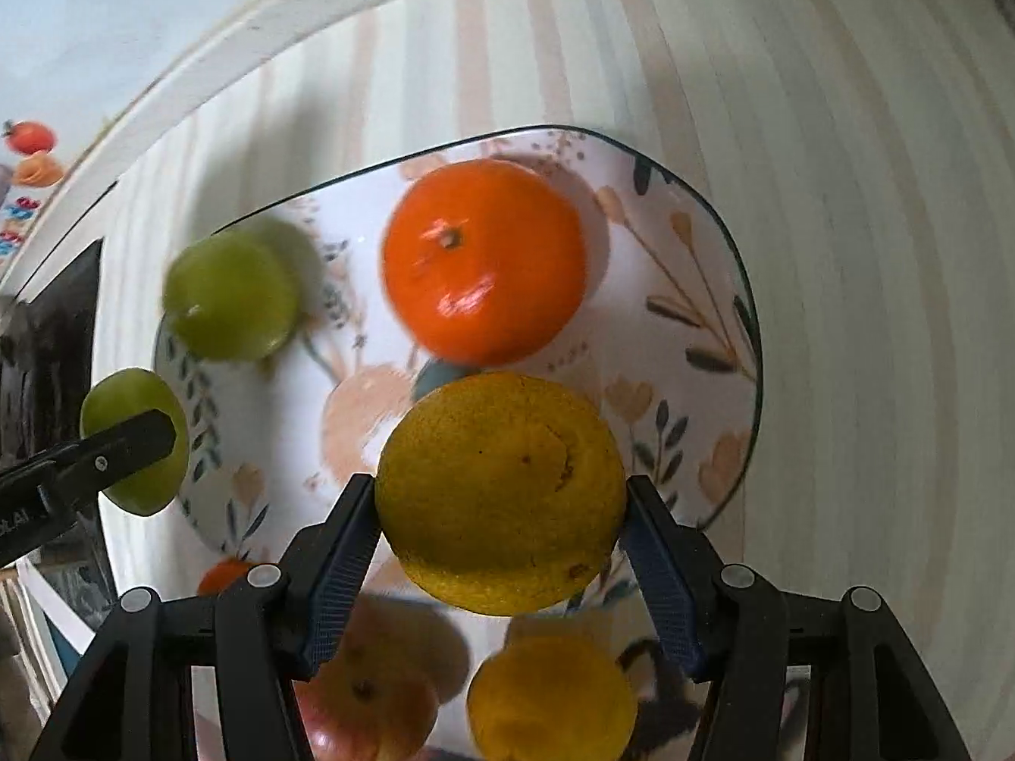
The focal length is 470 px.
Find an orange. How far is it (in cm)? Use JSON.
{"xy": [483, 245], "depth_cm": 11.7}
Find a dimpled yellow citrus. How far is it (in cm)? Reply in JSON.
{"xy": [499, 482], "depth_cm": 9.2}
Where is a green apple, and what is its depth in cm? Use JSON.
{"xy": [129, 393], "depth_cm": 14.2}
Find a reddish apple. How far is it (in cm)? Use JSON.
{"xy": [369, 711], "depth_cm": 12.8}
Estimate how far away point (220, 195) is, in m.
0.239
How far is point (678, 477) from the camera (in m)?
0.130
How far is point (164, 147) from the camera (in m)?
0.278
